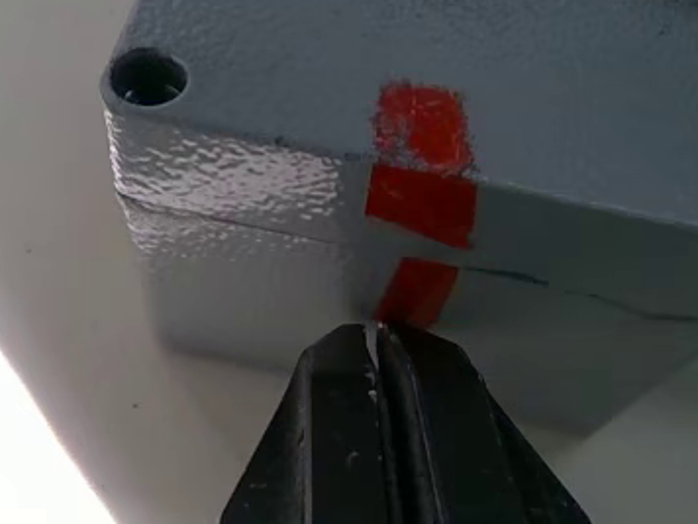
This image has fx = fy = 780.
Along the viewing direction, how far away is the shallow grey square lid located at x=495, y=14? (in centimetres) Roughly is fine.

8 centimetres.

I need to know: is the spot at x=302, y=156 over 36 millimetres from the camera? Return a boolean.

True

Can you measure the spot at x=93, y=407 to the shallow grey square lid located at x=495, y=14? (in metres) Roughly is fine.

0.08 metres.

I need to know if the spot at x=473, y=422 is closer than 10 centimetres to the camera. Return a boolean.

True

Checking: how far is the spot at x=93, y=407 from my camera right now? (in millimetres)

110 millimetres.

